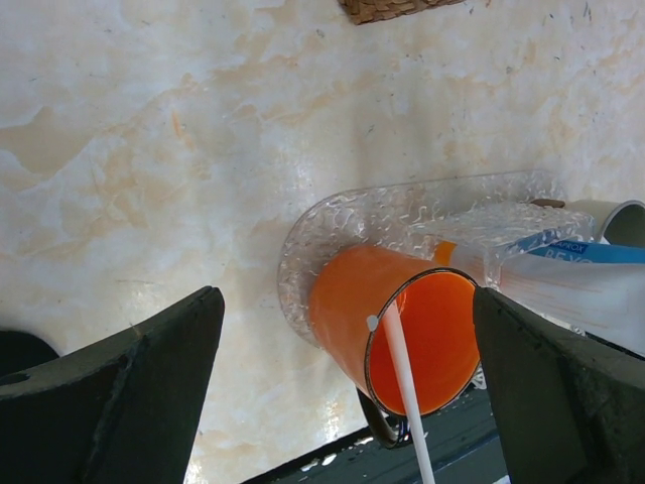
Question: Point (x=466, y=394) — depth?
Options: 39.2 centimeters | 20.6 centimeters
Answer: 39.2 centimeters

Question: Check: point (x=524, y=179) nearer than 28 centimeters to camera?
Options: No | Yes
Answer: No

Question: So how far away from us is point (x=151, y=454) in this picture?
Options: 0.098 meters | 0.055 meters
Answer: 0.098 meters

